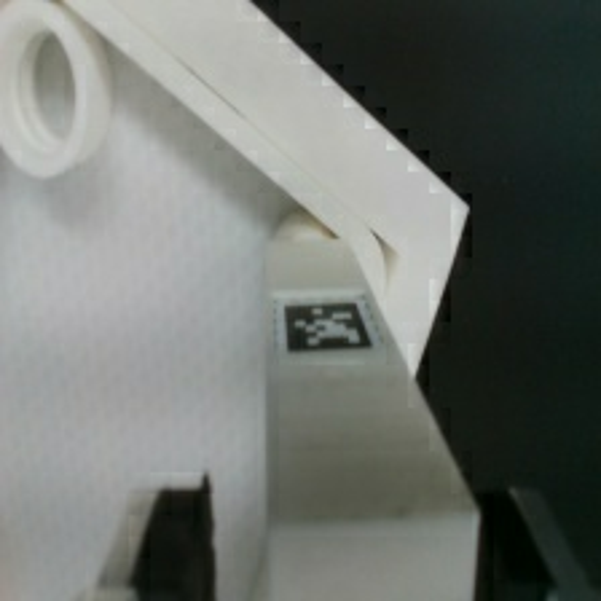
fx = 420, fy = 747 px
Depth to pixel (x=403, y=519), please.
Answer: about 6.4 centimeters
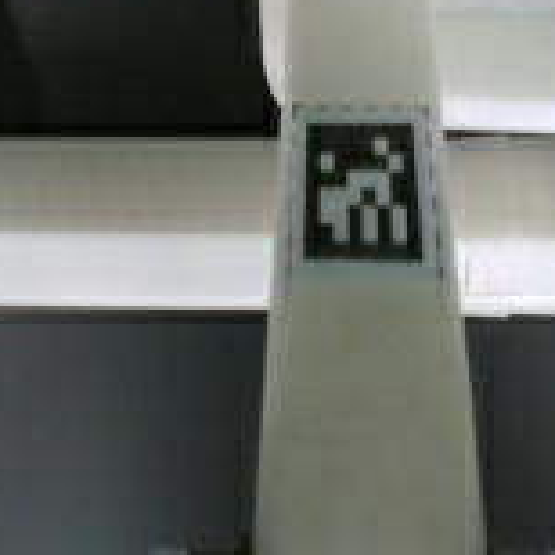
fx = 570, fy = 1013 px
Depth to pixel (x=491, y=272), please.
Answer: about 18.6 centimeters
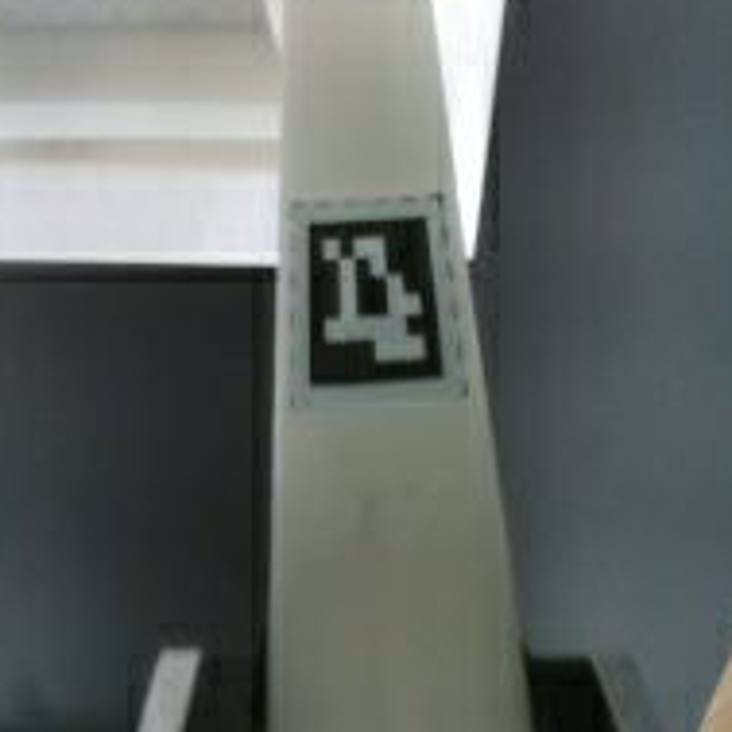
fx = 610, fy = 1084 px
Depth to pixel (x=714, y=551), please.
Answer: about 30.6 centimeters
